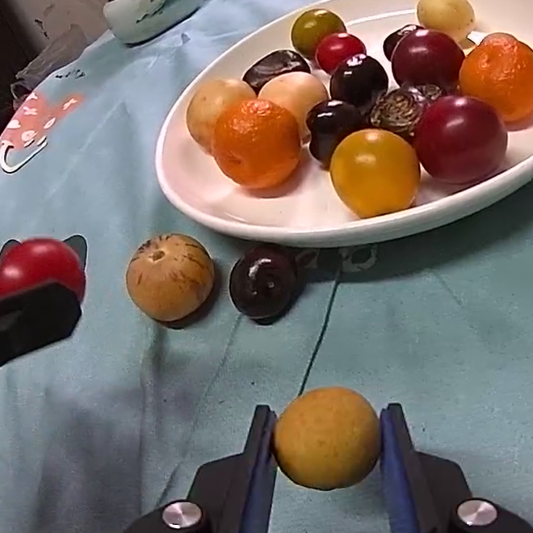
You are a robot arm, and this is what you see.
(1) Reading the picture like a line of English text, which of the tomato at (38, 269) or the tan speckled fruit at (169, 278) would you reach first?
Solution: the tomato
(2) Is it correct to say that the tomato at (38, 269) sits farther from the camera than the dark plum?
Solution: no
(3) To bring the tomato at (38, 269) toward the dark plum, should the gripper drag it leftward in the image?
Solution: no
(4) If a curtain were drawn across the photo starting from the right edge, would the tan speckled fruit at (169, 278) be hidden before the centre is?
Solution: no
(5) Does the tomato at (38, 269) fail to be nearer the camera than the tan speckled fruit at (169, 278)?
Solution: no
